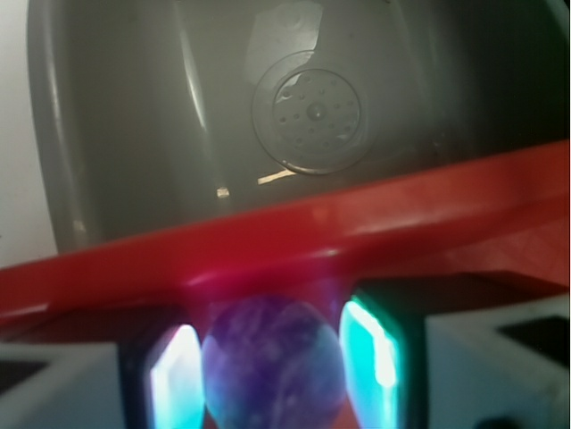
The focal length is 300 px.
**depth from camera for the surface at x=504, y=261**
62 mm.

**what is distance of the surface at x=495, y=203 to the camera**
50 mm.

**Which is closer to where the photo was taken from, the surface at x=47, y=64 or the surface at x=423, y=120?**
The surface at x=47, y=64.

**What's the spatial distance between the surface at x=267, y=73 and the surface at x=495, y=203?**
114 mm.

**Please estimate how far the surface at x=47, y=64 lies from the surface at x=251, y=106.**
79 mm.

